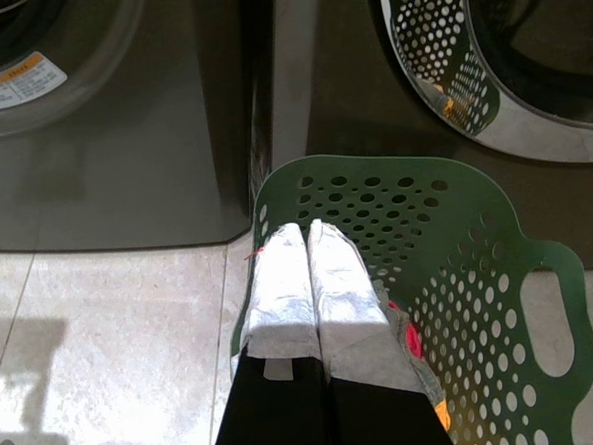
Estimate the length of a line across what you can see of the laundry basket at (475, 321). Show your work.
Real size ≈ 33.3 cm
Opposite edges: (333, 155), (571, 432)
Size in pixels = sqrt((571 - 333)^2 + (432 - 155)^2) = 365 px
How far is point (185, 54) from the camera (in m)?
0.450
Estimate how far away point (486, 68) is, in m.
0.406
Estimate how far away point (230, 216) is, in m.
0.726
